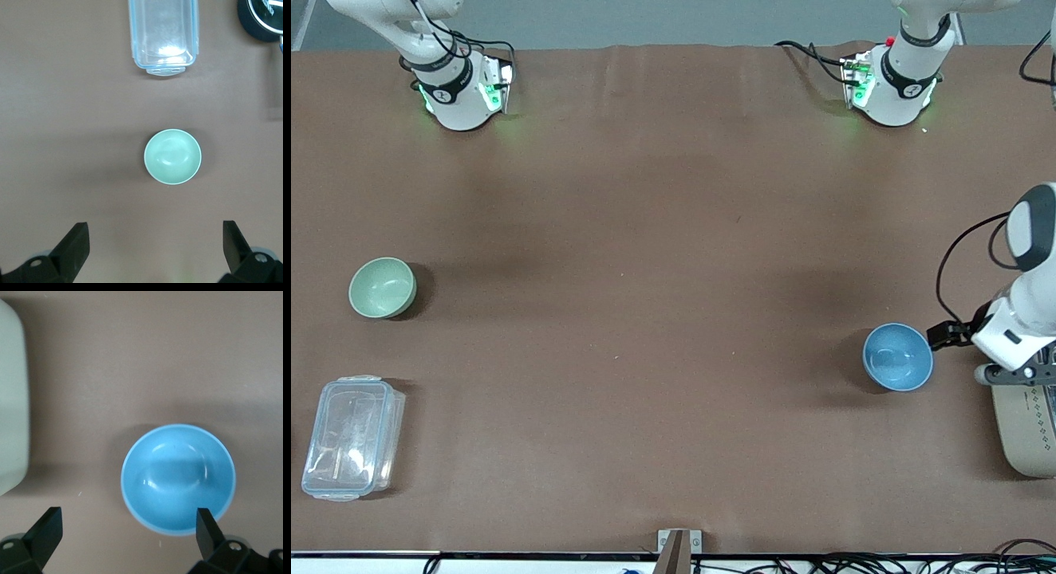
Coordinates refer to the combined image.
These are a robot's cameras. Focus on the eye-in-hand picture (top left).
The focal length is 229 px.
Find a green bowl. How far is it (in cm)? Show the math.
Position in the image: (172, 157)
Opposite edges: (144, 157), (201, 157)
Apparent size = 201 − 144 = 57 px
Actual size ≈ 13.9 cm
Depth = focal length × actual size ÷ apparent size = 229 × 13.9 ÷ 57 = 55.8 cm
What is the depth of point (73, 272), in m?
0.126
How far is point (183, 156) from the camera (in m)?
0.586
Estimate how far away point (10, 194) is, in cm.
60.9
